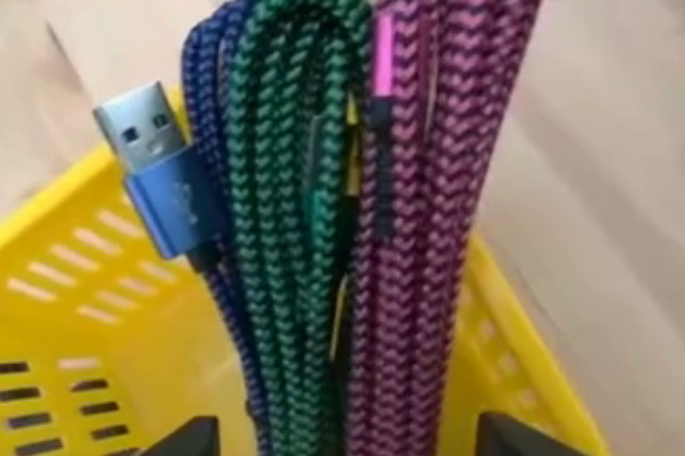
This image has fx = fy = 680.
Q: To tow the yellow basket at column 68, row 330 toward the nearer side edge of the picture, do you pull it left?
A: Yes.
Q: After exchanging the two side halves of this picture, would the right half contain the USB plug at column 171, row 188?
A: Yes.
